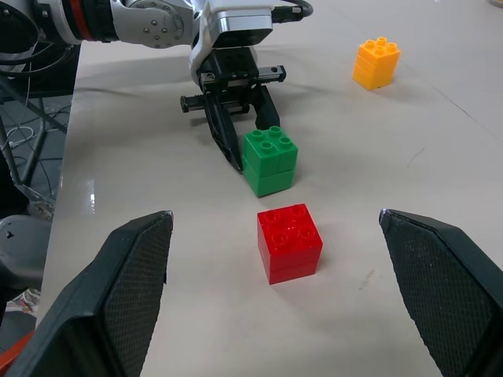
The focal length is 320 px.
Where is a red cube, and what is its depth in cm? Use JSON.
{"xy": [291, 243], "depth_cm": 17.6}
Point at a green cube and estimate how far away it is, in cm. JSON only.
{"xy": [269, 151], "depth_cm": 21.7}
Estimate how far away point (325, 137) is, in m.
0.290
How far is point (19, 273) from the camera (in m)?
0.409
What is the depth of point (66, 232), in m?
0.228
